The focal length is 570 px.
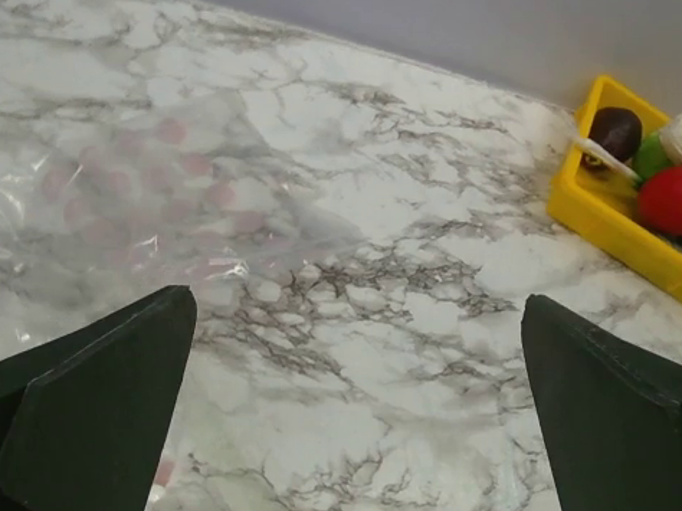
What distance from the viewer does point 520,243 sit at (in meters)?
0.615

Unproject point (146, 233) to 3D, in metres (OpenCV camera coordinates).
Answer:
(-0.164, -0.019, 0.487)

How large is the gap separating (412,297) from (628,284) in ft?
0.937

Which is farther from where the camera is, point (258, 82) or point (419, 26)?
point (419, 26)

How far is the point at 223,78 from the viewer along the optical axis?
596 millimetres

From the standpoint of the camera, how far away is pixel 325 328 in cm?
49.5

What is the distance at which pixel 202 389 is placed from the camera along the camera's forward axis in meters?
0.439

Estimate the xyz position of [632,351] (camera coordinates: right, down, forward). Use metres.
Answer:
(0.054, 0.018, 0.100)

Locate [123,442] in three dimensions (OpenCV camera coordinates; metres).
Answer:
(-0.042, 0.036, 0.113)

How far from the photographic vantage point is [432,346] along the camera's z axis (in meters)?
0.520

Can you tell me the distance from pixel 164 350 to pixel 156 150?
1.418 feet

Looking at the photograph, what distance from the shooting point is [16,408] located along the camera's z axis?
0.262ft

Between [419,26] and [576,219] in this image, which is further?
[419,26]

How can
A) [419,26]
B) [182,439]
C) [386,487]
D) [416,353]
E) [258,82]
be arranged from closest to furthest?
[182,439] < [386,487] < [416,353] < [258,82] < [419,26]

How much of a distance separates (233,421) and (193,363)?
54 millimetres

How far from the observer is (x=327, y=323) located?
19.59 inches

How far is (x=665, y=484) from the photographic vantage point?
0.238 ft

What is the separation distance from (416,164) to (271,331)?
0.262 metres

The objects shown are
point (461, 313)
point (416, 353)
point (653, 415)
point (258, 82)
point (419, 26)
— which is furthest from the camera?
point (419, 26)

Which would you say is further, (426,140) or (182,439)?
(426,140)

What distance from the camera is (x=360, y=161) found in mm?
600

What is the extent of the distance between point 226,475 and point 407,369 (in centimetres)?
17.5
